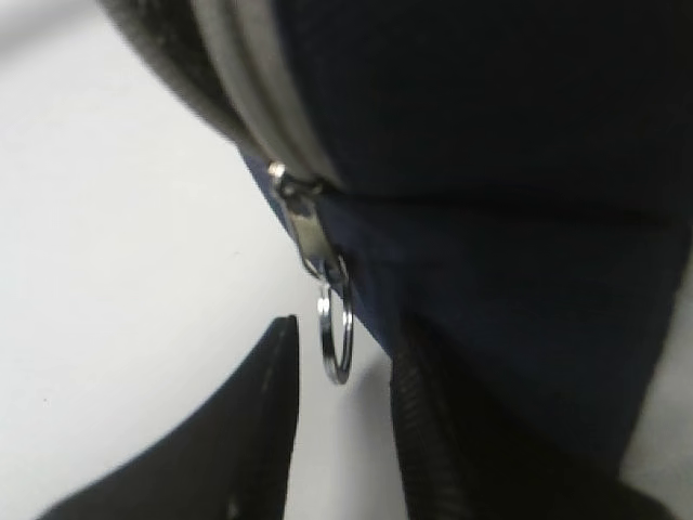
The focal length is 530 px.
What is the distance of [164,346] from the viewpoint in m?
0.18

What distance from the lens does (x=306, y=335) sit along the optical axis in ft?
0.57

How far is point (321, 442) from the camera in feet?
0.50

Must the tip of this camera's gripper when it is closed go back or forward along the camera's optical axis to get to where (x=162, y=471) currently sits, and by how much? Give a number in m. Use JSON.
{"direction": "back", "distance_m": 0.056}

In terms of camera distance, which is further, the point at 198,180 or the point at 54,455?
the point at 198,180

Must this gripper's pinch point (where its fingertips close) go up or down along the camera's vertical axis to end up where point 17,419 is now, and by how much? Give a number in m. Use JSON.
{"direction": "down", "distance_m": 0.034}

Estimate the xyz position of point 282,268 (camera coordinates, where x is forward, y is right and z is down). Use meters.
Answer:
(0.194, -0.024, 0.010)

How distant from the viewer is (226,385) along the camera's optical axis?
8.8 centimetres

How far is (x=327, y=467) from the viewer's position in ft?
0.48

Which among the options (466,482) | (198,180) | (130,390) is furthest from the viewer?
(198,180)

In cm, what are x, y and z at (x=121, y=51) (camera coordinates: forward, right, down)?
(32.5, -13.8, -11.5)

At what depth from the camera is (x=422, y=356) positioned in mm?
96

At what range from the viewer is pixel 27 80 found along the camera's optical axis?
324 mm

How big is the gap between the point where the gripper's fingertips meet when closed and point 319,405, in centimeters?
4.6

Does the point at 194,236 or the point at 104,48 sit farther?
the point at 104,48

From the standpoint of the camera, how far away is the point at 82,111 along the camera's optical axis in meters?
0.29

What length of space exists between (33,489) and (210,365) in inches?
2.42

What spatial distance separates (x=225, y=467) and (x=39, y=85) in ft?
1.07

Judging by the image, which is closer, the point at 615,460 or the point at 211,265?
the point at 615,460

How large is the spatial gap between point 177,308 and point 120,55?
202 mm

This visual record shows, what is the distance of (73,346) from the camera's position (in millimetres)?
191

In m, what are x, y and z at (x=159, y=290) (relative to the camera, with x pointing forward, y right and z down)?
(0.199, -0.071, 0.019)

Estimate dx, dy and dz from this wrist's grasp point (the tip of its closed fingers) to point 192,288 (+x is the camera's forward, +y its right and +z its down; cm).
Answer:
(7.5, -5.7, -0.8)

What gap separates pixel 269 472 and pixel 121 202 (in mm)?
186

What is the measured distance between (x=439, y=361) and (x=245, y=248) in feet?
0.41

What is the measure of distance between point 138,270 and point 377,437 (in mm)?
115

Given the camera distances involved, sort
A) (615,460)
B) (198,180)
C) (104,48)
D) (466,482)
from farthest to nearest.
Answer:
(104,48)
(198,180)
(615,460)
(466,482)
